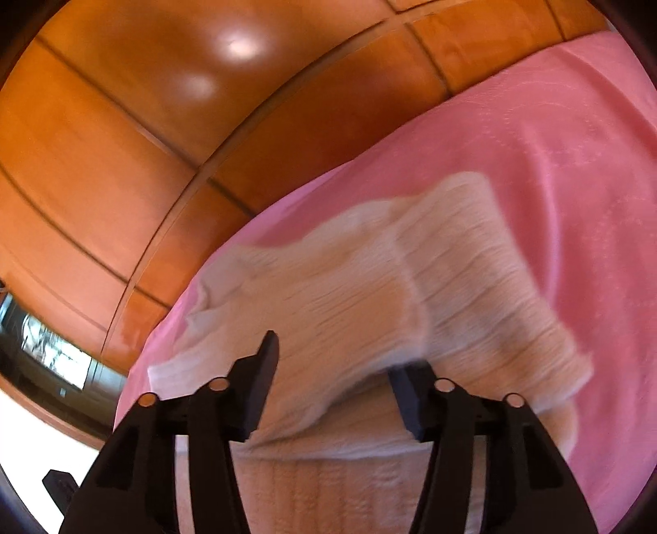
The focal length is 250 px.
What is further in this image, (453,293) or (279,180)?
(279,180)

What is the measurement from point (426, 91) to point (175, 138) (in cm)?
39.8

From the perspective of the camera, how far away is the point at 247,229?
0.405m

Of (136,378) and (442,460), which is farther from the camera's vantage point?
(136,378)

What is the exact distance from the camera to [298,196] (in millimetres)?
377

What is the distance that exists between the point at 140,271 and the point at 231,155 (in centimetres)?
36.1

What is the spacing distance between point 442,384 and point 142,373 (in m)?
0.728

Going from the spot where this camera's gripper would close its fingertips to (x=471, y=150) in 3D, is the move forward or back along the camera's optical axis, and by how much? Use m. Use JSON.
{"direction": "forward", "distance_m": 0.057}

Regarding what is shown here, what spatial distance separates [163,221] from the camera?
0.408m

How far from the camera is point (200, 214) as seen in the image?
412 millimetres

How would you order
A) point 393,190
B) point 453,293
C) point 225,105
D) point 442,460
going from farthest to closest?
point 225,105, point 393,190, point 453,293, point 442,460

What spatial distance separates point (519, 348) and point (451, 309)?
4.3cm

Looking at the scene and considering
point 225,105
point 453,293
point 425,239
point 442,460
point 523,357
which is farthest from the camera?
point 225,105

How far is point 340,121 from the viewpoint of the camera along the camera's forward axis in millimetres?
326

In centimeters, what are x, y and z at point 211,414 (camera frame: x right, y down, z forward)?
(-3.7, 4.5, 6.6)

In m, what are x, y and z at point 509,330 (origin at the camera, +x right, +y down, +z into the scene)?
(0.091, 0.028, 0.101)

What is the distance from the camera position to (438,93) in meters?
0.291

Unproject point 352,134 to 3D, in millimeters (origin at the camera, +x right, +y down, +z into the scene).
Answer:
(37, -211, 341)

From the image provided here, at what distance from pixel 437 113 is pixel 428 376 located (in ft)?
1.050

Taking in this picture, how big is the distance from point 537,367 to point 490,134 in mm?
210

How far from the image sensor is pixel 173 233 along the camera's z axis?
43.0 centimetres

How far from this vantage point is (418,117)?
290 mm

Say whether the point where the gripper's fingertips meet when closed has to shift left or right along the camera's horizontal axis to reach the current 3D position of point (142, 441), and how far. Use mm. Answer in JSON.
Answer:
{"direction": "left", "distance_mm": 58}

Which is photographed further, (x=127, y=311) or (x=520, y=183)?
(x=127, y=311)

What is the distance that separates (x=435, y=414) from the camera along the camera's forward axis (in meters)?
0.070

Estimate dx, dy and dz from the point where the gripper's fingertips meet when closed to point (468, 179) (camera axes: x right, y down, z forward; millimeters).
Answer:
(97, -103, 20)

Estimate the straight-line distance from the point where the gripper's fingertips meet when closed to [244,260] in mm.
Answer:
177
